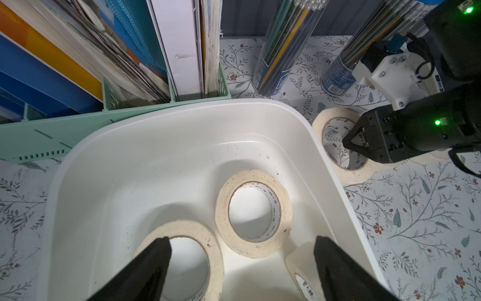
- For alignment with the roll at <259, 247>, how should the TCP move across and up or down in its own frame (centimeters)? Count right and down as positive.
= 2.7, 12.7
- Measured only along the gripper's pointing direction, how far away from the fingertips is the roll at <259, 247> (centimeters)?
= 8.8
